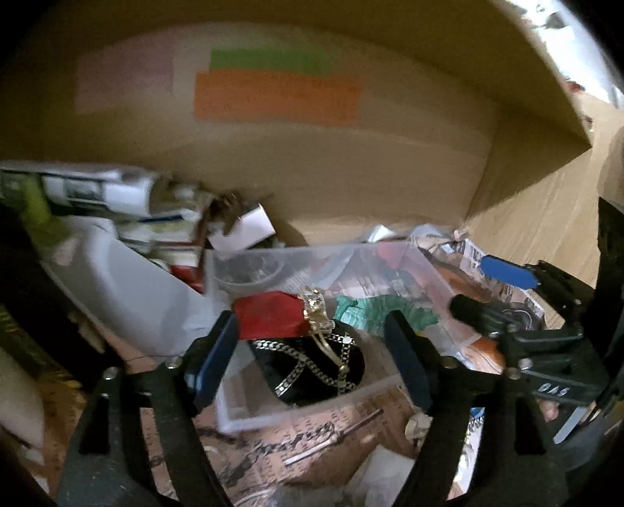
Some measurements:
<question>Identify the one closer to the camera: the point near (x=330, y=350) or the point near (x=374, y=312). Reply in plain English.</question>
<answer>That's the point near (x=330, y=350).</answer>
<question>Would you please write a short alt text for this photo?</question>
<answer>A robot gripper's black fingers reach toward a clear plastic container holding a few colorful items amid clutter in a wooden compartment.</answer>
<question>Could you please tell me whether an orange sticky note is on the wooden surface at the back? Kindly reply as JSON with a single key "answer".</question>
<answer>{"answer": "yes"}</answer>
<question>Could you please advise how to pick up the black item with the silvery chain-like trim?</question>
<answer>Please grip it gently by its black body, taking care not to snag the chain-like trim.</answer>
